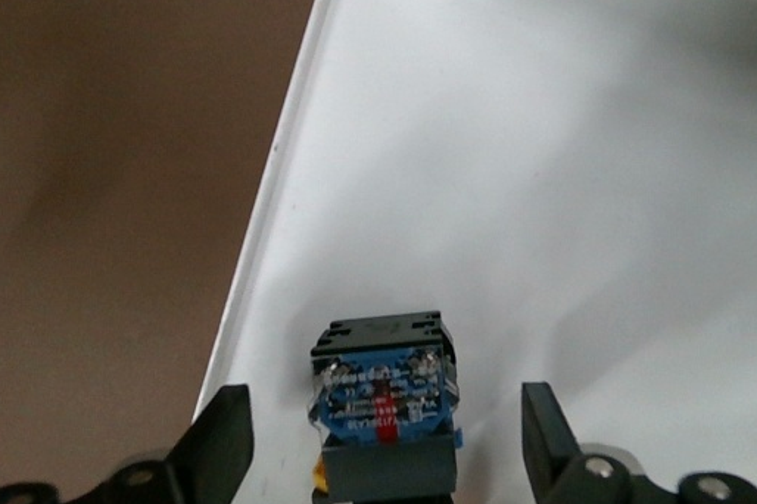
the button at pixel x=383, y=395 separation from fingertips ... 2.7 centimeters.
